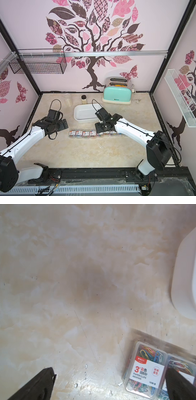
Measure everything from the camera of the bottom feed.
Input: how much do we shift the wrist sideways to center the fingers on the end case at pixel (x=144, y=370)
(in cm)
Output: The horizontal offset in the image from the tool tip to the end case at pixel (x=144, y=370) is 5.4 centimetres to the right.
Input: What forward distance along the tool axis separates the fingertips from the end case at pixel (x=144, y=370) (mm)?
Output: Only counting the approach direction, the end case at pixel (x=144, y=370) is forward of the fingertip plane by 56 millimetres.
